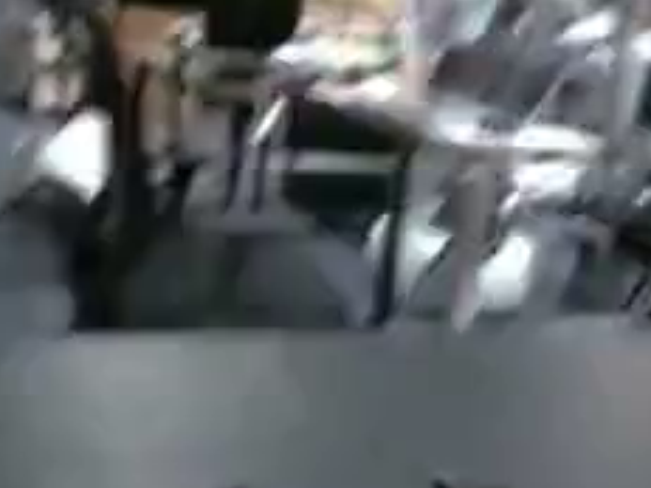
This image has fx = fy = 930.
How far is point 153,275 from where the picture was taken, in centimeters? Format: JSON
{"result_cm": 166}
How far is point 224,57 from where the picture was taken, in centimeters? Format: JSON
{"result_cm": 275}
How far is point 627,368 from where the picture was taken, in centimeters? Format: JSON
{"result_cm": 70}
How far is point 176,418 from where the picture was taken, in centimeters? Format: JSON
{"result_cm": 54}
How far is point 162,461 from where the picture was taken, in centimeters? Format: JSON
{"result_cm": 49}
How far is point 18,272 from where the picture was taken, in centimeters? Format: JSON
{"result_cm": 328}
